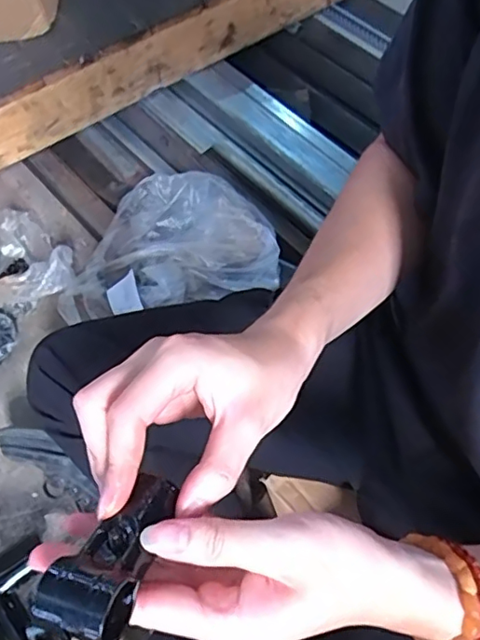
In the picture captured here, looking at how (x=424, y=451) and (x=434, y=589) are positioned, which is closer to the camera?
(x=434, y=589)

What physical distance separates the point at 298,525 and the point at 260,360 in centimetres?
8.6

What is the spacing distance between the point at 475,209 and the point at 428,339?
0.363 feet

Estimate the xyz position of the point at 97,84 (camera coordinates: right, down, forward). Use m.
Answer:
(-0.209, -0.342, 0.839)

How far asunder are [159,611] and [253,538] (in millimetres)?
51

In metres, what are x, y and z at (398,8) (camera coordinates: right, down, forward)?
(0.282, -0.560, 1.097)

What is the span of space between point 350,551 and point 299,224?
628 mm

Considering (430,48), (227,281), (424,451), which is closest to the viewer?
(430,48)

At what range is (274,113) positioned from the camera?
909 mm

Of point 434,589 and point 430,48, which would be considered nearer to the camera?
point 434,589

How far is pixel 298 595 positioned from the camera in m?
0.243

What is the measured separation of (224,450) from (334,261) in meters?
0.158

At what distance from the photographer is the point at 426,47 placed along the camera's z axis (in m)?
0.350

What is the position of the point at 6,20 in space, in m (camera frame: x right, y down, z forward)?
(-0.322, -0.410, 0.786)

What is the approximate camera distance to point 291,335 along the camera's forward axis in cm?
32.7

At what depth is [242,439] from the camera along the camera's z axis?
277mm

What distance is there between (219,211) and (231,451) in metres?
0.522

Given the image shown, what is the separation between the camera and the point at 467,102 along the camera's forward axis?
1.042ft

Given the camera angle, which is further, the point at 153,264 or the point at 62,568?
the point at 153,264

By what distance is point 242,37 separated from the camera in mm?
963

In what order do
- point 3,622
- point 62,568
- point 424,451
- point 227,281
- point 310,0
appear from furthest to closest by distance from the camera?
point 310,0
point 227,281
point 3,622
point 424,451
point 62,568

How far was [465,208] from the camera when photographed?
0.341 meters

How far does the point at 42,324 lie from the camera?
78.9 cm
